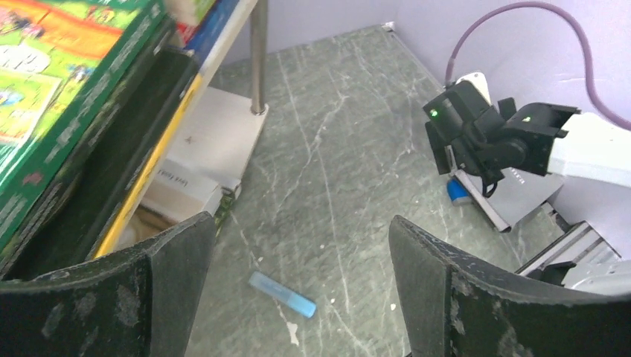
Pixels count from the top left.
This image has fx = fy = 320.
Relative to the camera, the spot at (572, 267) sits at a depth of 0.473 m.
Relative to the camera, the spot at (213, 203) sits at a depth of 0.429 m.
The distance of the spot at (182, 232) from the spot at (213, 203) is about 0.328 m.
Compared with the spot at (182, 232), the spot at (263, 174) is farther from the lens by 0.526 m.
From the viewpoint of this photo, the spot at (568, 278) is 0.462 m away.
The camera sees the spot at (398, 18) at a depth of 0.930 m.
